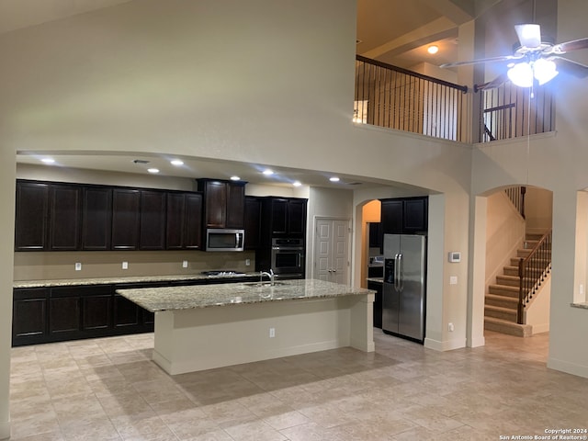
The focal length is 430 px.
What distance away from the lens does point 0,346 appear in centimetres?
349

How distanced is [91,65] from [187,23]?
3.47 ft

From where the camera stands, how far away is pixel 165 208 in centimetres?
757

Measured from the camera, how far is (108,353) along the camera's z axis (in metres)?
5.93

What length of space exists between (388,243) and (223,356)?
137 inches

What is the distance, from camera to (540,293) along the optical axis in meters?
7.98

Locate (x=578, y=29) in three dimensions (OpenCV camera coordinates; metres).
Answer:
(3.71, -2.49, 5.55)

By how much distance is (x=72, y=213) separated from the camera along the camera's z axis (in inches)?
267

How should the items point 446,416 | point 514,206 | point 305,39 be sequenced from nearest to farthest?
point 446,416 < point 305,39 < point 514,206

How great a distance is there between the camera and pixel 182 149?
4250 millimetres

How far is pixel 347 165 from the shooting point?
552 cm

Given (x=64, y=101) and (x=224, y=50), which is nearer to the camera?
(x=64, y=101)

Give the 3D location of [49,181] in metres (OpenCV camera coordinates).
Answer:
(-3.82, -0.61, 6.64)

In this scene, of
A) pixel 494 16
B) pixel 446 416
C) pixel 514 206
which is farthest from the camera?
pixel 514 206

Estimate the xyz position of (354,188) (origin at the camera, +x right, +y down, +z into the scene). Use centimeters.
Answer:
(129, -68, 912)

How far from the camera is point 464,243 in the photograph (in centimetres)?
679

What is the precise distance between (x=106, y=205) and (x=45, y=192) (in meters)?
0.89

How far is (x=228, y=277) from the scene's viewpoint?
7758mm

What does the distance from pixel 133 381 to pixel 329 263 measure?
5.17 metres

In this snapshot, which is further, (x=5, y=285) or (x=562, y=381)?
(x=562, y=381)

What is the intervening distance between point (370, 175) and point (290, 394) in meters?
2.95

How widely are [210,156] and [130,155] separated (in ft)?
2.57

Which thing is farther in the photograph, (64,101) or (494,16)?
(494,16)
